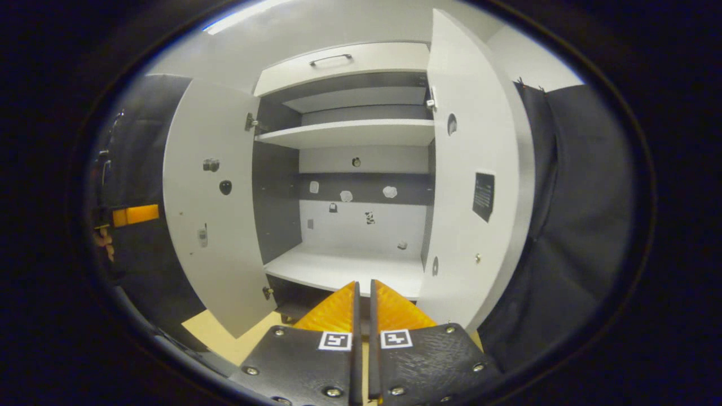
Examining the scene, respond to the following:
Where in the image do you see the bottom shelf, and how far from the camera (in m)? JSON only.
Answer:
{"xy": [344, 267], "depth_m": 0.544}

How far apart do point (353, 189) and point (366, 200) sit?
0.206 ft

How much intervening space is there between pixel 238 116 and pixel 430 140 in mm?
518

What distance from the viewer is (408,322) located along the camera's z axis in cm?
7.8

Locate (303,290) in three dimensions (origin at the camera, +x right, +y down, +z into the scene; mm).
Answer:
(-227, 367, 601)

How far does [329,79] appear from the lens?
325 millimetres

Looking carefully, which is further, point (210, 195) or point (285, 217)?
point (285, 217)

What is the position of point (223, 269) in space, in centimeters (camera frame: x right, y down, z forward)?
(-35.1, 17.8, 32.4)

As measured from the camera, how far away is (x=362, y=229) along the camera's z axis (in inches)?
25.15

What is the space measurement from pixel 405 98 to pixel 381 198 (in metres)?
0.390

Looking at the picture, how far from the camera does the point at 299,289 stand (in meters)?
0.603

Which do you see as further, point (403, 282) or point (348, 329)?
point (403, 282)

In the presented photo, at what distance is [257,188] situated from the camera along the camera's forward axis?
1.462 ft

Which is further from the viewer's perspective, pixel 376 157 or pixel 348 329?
pixel 376 157

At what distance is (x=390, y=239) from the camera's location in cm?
62.9

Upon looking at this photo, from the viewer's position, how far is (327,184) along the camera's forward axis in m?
0.624

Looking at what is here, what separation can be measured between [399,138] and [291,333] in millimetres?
494

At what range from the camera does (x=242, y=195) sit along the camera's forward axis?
0.389 meters
